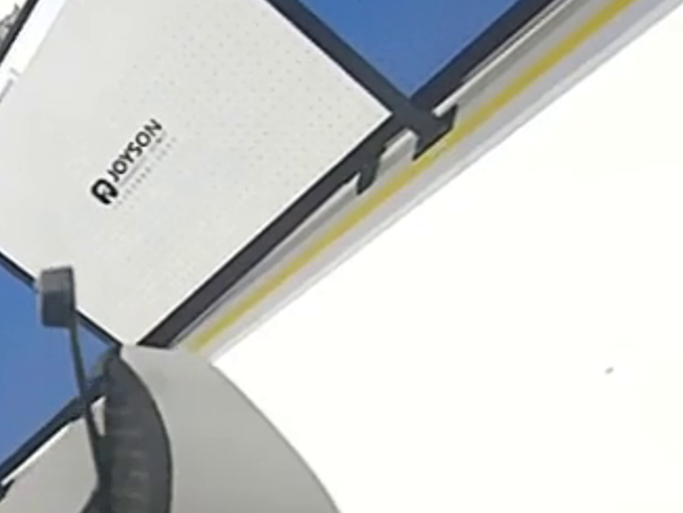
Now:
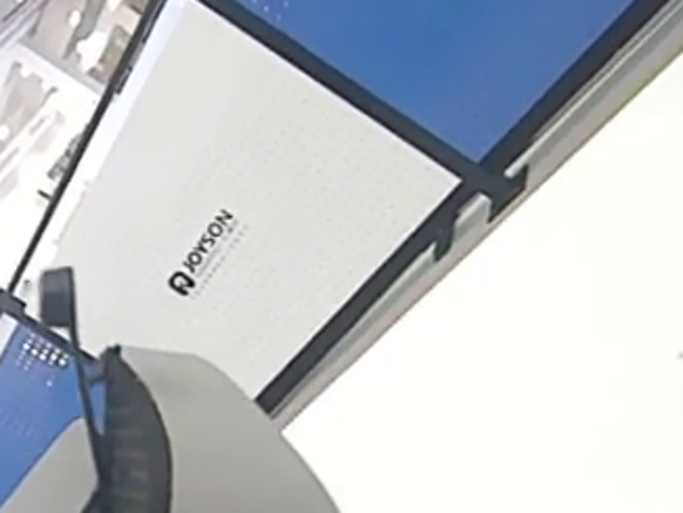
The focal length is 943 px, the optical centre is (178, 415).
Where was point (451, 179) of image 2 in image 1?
[381, 111]
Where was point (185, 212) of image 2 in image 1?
[114, 117]
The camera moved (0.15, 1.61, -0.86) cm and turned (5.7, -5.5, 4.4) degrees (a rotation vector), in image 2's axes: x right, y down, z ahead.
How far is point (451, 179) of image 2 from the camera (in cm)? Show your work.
In image 1: (381, 111)
Lens distortion: small
Corrected for the turn = (381, 111) rotated by (-5.7, 5.5, -4.4) degrees = (450, 188)
Disparity in y = 188 - 179 = 9 px, too small to triangulate
Depth by eye ≈ 213.4 cm
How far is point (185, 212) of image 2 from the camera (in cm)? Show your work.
In image 1: (114, 117)
Lens distortion: small
Corrected for the turn = (114, 117) rotated by (-5.7, 5.5, -4.4) degrees = (187, 220)
Disparity in y = 220 - 212 = 8 px, too small to triangulate
Depth by eye ≈ 239.4 cm
